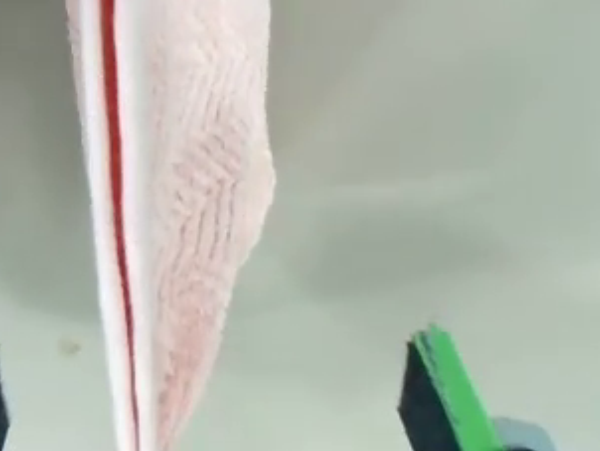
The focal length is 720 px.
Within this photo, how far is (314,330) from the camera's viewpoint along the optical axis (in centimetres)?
58.7

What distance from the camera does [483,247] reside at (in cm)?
55.4

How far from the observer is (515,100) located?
0.516 m

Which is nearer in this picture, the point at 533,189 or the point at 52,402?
the point at 533,189

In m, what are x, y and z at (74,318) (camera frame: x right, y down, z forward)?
(-0.193, 0.083, 0.600)

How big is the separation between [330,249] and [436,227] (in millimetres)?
83

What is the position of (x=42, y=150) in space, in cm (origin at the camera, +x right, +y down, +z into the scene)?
(-20.6, -5.9, 55.2)

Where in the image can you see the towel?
(171,62)

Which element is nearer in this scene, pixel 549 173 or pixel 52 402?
pixel 549 173

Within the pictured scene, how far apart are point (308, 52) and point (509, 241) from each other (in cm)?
21.3

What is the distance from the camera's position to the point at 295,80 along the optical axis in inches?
20.54

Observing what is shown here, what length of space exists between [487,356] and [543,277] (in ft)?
0.265

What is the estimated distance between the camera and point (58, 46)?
52.4 centimetres

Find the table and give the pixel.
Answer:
(467, 62)

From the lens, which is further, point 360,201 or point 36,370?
point 36,370

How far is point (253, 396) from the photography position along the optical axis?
2.005 feet

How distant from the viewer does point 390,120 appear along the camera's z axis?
0.527 meters

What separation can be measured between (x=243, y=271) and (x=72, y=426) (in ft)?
0.771

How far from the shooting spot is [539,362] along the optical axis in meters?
0.584
